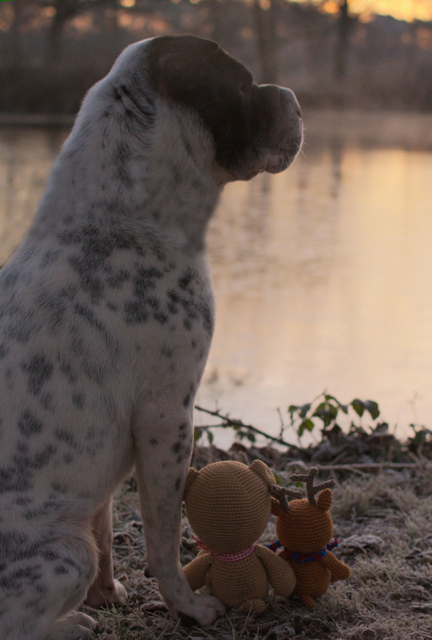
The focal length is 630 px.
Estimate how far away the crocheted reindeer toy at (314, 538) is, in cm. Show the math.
Opposite edges: (290, 475), (312, 607)
Physical span ≈ 31.3 cm
Apparent span = sqrt((312 - 290)^2 + (607 - 475)^2) = 134 px
Distance from the camera = focal length * physical span / apparent span = 630 * 31.3 / 134 = 147.2 cm
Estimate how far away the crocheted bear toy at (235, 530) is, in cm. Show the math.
Opposite edges: (256, 459), (256, 612)
Physical span ≈ 34.8 cm
Apparent span = 612 - 459 = 153 px
Distance from the camera = focal length * physical span / apparent span = 630 * 34.8 / 153 = 143.3 cm
